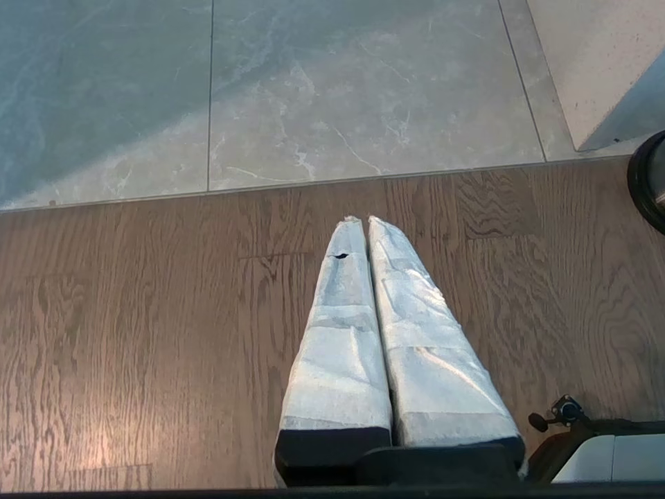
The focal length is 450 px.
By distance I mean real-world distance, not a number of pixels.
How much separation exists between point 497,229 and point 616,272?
0.198m

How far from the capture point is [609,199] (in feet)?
2.578

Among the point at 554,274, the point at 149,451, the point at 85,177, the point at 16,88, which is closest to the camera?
the point at 149,451

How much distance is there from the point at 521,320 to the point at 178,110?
0.728m

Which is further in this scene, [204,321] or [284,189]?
[284,189]

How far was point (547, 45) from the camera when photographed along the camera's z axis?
0.890m

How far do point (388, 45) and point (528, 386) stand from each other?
0.695m

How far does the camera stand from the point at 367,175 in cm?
81.2

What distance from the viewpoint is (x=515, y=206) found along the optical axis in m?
0.784

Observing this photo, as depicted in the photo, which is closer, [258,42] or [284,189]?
[284,189]

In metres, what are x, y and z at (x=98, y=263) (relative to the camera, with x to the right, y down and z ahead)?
(-0.400, 0.024, 0.756)

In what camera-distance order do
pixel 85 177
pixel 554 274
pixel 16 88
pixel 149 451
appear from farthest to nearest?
pixel 16 88 → pixel 85 177 → pixel 554 274 → pixel 149 451

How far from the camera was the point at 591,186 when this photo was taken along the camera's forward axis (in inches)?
31.33

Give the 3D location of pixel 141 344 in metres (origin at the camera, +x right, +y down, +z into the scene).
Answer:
(-0.303, 0.150, 0.703)

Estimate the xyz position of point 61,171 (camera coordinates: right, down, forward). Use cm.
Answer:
(-50.4, -14.4, 82.5)

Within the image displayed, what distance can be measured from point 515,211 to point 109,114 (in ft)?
2.569

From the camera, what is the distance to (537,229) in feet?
2.514

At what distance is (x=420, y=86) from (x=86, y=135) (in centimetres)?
65.0

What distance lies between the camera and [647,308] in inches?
28.07

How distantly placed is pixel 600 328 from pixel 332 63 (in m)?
0.682

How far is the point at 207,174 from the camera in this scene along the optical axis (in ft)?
2.684

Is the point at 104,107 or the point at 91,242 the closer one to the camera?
the point at 91,242

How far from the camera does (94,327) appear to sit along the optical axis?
0.714m
